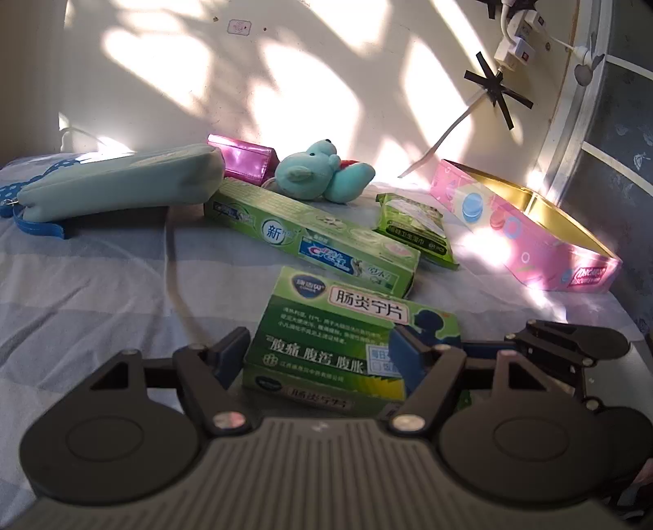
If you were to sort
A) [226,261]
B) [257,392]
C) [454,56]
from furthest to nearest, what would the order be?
[454,56] → [226,261] → [257,392]

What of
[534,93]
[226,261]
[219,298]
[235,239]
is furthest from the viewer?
[534,93]

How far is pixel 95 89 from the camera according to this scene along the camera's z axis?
326 millimetres

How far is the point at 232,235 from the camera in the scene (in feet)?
0.855

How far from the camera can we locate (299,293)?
166mm

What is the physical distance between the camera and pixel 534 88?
490mm

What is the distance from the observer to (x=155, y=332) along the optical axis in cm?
15.7

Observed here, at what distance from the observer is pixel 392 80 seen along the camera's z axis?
44.5 cm

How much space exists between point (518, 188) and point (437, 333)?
59.6 centimetres

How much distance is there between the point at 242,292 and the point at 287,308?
0.200ft

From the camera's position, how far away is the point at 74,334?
0.446 feet

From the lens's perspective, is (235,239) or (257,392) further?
(235,239)

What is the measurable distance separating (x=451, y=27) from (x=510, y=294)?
1.558 ft

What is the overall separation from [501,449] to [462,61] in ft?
2.031

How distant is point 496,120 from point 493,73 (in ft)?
0.365

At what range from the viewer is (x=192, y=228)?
0.256 m

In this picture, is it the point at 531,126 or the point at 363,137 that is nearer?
the point at 363,137

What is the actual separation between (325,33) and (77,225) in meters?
0.427

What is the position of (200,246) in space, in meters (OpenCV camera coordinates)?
(-0.096, -0.012, 0.237)

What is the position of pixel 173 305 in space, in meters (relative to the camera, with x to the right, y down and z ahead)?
(-0.092, 0.029, 0.178)

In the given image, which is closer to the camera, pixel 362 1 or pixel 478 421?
pixel 478 421

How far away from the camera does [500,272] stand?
0.321 meters

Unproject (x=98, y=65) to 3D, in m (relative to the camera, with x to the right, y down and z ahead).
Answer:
(-0.341, -0.306, 0.303)
